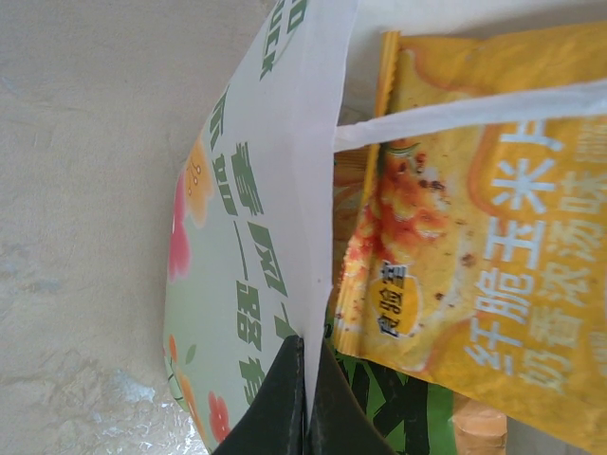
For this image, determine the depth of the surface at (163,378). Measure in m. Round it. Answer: Looks like 0.29 m.
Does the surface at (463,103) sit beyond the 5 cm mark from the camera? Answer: yes
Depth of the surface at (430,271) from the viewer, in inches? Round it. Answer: 5 in, roughly.
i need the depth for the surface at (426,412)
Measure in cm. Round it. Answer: Its depth is about 16 cm.
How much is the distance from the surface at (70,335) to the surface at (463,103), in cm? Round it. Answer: approx 29 cm
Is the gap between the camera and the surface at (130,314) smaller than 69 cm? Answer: yes
